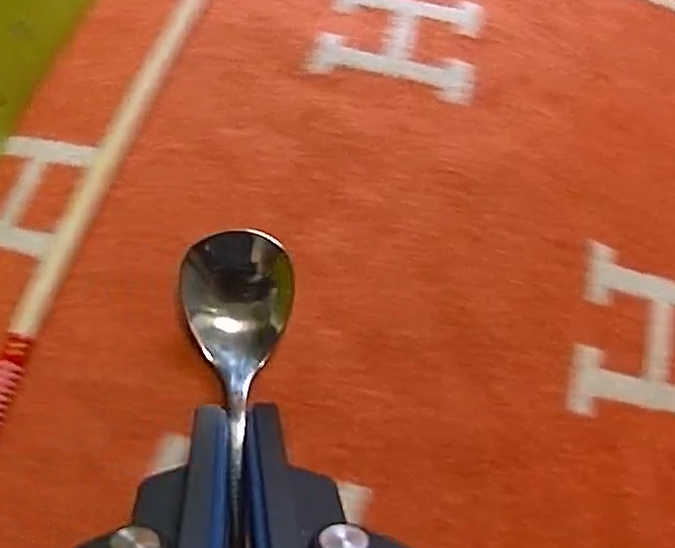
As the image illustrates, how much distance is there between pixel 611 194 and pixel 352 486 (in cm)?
10.2

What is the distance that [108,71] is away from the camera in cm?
16.5

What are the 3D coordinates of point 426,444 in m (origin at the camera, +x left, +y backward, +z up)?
(-0.020, -0.128, -0.037)

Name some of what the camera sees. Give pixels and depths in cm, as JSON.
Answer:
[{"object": "small metal spoon", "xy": [238, 297], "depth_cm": 13.3}]

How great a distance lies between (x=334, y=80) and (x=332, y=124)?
0.050ft

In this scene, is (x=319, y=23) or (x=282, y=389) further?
(x=319, y=23)

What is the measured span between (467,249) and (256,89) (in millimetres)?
73

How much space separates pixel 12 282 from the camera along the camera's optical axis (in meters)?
0.139

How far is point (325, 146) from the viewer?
15.6 centimetres

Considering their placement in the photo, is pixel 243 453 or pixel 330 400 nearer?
pixel 243 453

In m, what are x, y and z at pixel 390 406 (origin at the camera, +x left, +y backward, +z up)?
(-0.012, -0.131, -0.029)

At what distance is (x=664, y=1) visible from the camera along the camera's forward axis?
0.615 feet

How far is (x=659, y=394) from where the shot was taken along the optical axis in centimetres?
13.3

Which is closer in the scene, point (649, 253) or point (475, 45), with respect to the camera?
point (649, 253)

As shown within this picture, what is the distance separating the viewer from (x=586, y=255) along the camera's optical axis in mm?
147

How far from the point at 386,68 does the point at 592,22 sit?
0.079m

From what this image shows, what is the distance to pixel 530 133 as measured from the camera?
0.526ft

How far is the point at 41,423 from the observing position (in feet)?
0.411
